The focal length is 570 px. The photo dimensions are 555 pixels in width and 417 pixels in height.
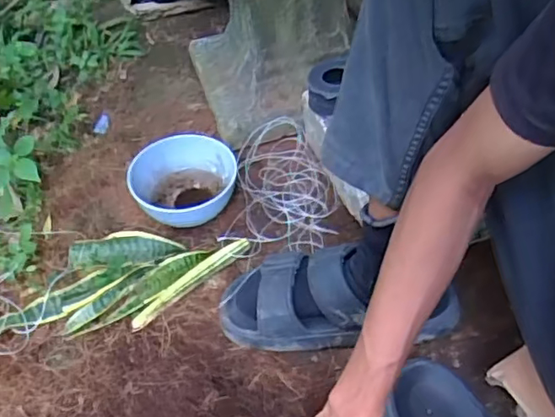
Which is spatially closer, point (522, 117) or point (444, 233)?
point (522, 117)

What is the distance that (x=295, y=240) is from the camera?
785mm

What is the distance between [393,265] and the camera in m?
0.470

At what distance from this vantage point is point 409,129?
488mm

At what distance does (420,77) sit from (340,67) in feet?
1.259

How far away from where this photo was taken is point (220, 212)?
78.6 cm

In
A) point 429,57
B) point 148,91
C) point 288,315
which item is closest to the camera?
point 429,57

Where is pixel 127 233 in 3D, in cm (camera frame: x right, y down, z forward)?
(-20.8, 3.5, 79.3)

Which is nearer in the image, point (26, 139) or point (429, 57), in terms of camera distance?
point (429, 57)

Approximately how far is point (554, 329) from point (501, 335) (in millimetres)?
245

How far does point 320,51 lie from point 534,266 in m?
0.569

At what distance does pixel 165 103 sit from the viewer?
1.001 meters

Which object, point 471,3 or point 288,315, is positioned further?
point 288,315

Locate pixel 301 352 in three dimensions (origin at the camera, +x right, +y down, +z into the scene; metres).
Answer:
(0.028, 0.170, 0.676)

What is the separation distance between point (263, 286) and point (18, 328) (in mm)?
311

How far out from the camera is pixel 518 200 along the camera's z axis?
0.443 m

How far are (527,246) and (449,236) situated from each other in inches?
2.51

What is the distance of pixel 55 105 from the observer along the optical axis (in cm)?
101.9

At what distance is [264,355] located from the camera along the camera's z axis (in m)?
0.673

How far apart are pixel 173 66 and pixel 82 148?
257 millimetres

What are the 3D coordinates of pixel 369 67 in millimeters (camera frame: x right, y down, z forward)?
(78, -119, 481)

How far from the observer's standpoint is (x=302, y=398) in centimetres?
63.8

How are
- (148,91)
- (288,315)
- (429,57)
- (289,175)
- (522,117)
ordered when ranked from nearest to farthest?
(522,117)
(429,57)
(288,315)
(289,175)
(148,91)
